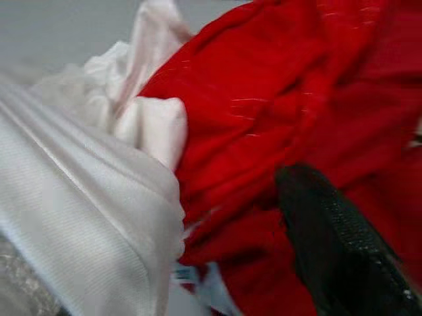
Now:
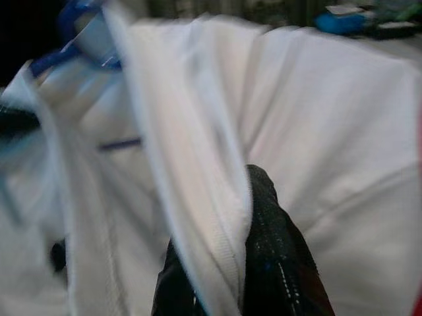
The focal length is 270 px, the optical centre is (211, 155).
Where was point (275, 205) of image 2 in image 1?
on the gripper
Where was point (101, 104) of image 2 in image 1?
out of view
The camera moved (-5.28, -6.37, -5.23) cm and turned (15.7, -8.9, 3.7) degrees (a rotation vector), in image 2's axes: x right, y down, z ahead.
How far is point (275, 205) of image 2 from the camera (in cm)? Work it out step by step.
Match in image 1: it moves with the camera, so can't triangulate
Depth by eye ≈ 6.8 cm
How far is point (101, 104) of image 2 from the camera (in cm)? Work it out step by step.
Match in image 1: out of view, so can't triangulate
Depth by eye ≈ 16.5 cm
